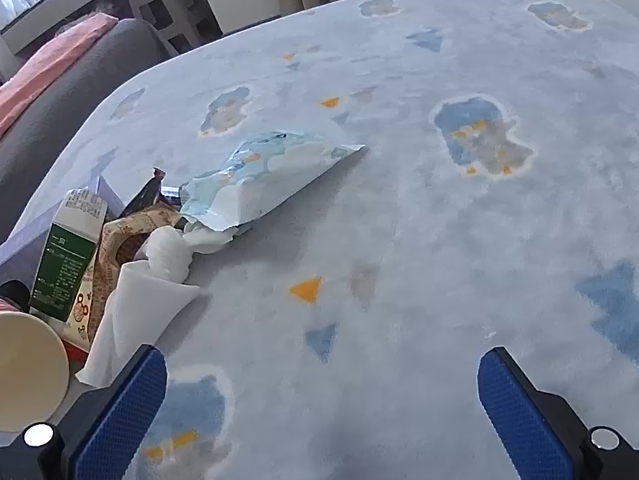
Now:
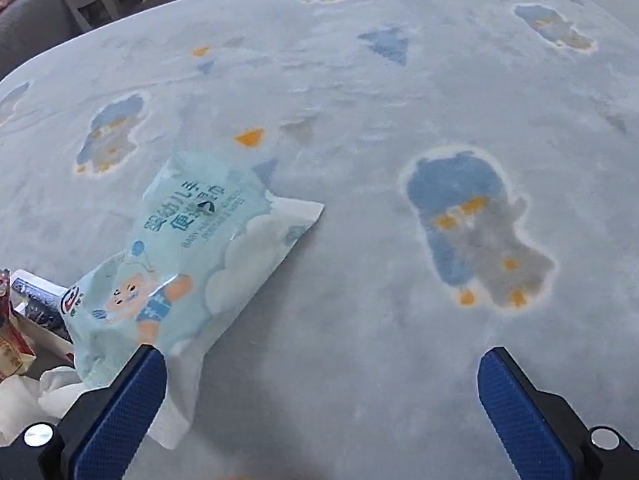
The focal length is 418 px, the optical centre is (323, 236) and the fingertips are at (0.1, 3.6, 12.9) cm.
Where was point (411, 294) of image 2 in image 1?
[433, 170]
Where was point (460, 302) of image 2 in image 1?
[466, 173]
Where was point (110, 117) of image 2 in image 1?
[224, 101]
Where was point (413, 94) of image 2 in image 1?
[440, 68]
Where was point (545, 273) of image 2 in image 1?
[526, 156]
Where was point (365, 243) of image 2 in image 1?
[405, 148]
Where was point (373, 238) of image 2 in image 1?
[410, 145]
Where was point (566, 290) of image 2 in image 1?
[541, 165]
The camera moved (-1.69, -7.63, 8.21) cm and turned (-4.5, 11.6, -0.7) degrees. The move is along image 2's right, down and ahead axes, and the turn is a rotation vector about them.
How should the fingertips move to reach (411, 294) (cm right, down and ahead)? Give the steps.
Match in image 1: (433, 170)
Lens distortion: small
With the camera's turn undone = (433, 170) rotated by (4.5, -11.6, 0.7) degrees = (348, 139)
Disparity in y = 139 - 294 = -155 px
Pixels from centre = 139 - 236 = -97 px
Depth = (focal length * move down - pixels from centre * move ahead) / disparity = (418 * (-7.63) - (-97) * 8.21) / (-155) = (-3189.34 - (-796.37)) / (-155) = -2392.97 / (-155) = 15.4 cm
Right of the camera = (x - centre x) * depth / focal length = (411 - 323) * 15.4 / 418 = 3.2 cm
Down from the camera = (y - centre y) * depth / focal length = (294 - 236) * 15.4 / 418 = 2.1 cm
Offset = (right, down, depth) - fingertips = (3.2, 2.1, 15.4) - (0.1, 3.6, 12.9) = (3.1, -1.5, 2.5) cm
Between the fingers? no
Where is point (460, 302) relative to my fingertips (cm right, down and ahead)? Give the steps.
Match in image 1: (466, 173)
Lens distortion: small
With the camera's turn undone = (466, 173) rotated by (4.5, -11.6, 0.7) degrees = (379, 144)
Disparity in y = 144 - 302 = -158 px
Pixels from centre = 144 - 236 = -92 px
Depth = (focal length * move down - pixels from centre * move ahead) / disparity = (418 * (-7.63) - (-92) * 8.21) / (-158) = (-3189.34 - (-755.32)) / (-158) = -2434.02 / (-158) = 15.4 cm
Right of the camera: about 5.3 cm
Down from the camera: about 2.6 cm
Offset = (right, down, depth) - fingertips = (5.3, 2.6, 15.4) - (0.1, 3.6, 12.9) = (5.2, -1.0, 2.5) cm
Between the fingers? no
